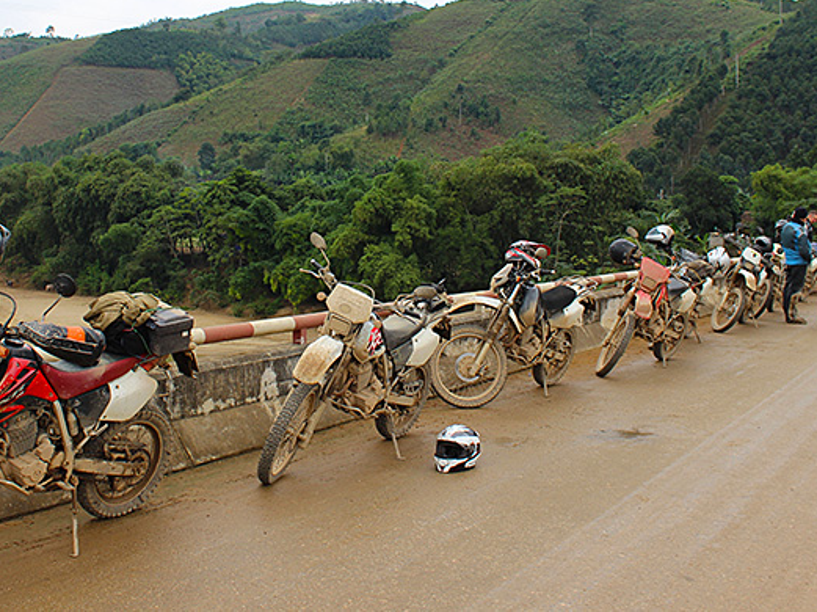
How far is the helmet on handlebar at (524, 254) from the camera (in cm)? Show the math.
Endpoints: (508, 247), (546, 257)
Actual span ≈ 35.4 cm
Apparent span = sqrt((546 - 508)^2 + (257 - 247)^2) = 39 px
Focal length ≈ 810 px
Depth = focal length * actual span / apparent span = 810 * 35.4 / 39 = 735.2 cm
